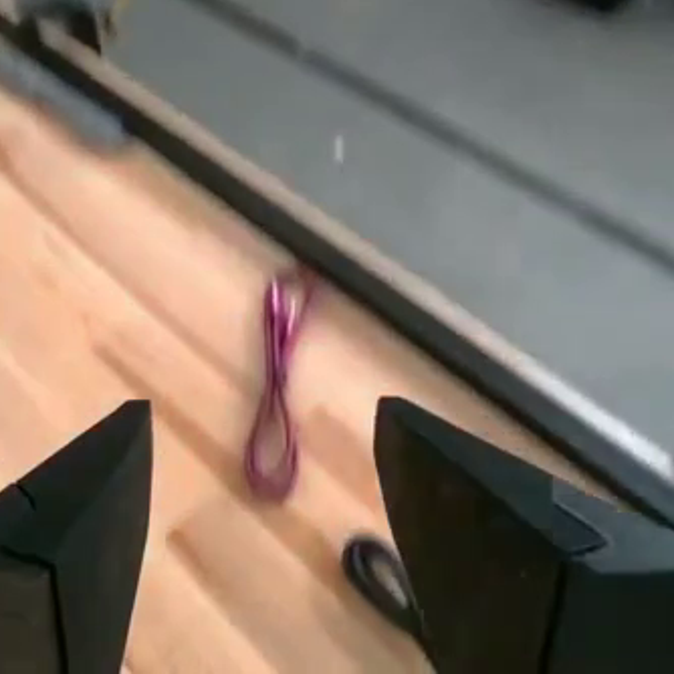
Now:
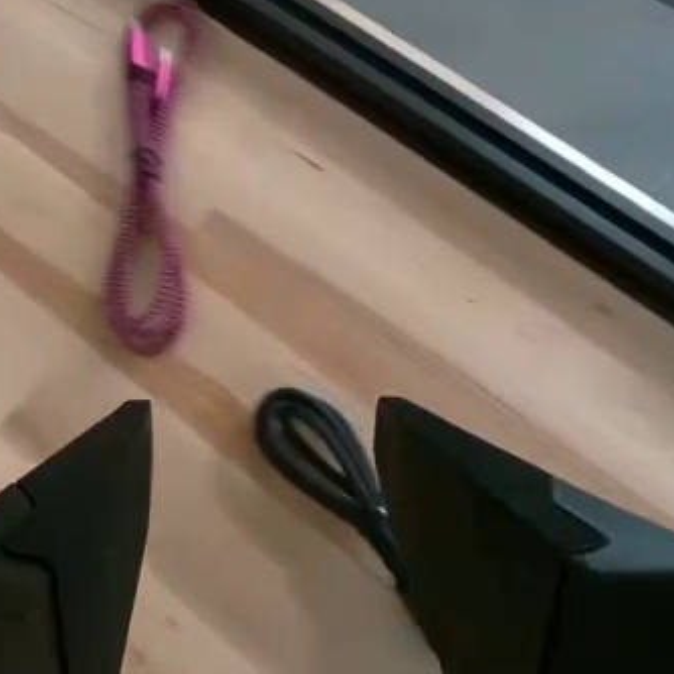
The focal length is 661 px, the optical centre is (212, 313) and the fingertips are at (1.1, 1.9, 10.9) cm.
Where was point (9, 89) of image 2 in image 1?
[188, 316]
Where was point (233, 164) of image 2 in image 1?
[333, 380]
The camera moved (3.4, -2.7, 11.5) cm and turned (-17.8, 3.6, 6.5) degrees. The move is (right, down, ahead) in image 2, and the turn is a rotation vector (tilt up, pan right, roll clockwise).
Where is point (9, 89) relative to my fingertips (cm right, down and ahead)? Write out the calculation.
In image 1: (188, 316)
Lens distortion: small
Corrected for the turn = (188, 316) rotated by (17.8, -3.6, -6.5) degrees = (132, 109)
Disparity in x = 132 − 9 = 123 px
Pixels from centre = 132 − 212 = -80 px
Depth = (focal length × move right − pixels from centre × move ahead) ÷ disparity = (661 × 3.4 − (-80) × 11.5) ÷ 123 = (2247.4 − (-920)) ÷ 123 = 3167.4 ÷ 123 = 25.8 cm
Right of the camera = (x − centre x) × depth ÷ focal length = (9 − 212) × 25.8 ÷ 661 = -7.9 cm
Down from the camera = (y − centre y) × depth ÷ focal length = (89 − 313) × 25.8 ÷ 661 = -8.7 cm
Offset = (right, down, depth) − fingertips = (-7.9, -8.7, 25.8) − (1.1, 1.9, 10.9) = (-9.0, -10.6, 14.9) cm
Would closing now pinch that exact spot? no
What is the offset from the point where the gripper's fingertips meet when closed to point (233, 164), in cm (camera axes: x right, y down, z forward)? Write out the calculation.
In image 1: (333, 380)
Lens distortion: small
Corrected for the turn = (333, 380) rotated by (17.8, -3.6, -6.5) degrees = (287, 161)
Disparity in x = 287 − 233 = 54 px
Pixels from centre = 287 − 212 = 75 px
Depth = (focal length × move right − pixels from centre × move ahead) ÷ disparity = (661 × 3.4 − 75 × 11.5) ÷ 54 = (2247.4 − 862.5) ÷ 54 = 1384.9 ÷ 54 = 25.6 cm
Right of the camera = (x − centre x) × depth ÷ focal length = (233 − 212) × 25.6 ÷ 661 = 0.8 cm
Down from the camera = (y − centre y) × depth ÷ focal length = (164 − 313) × 25.6 ÷ 661 = -5.8 cm
Offset = (right, down, depth) − fingertips = (0.8, -5.8, 25.6) − (1.1, 1.9, 10.9) = (-0.3, -7.7, 14.7) cm
Would closing now pinch that exact spot? no
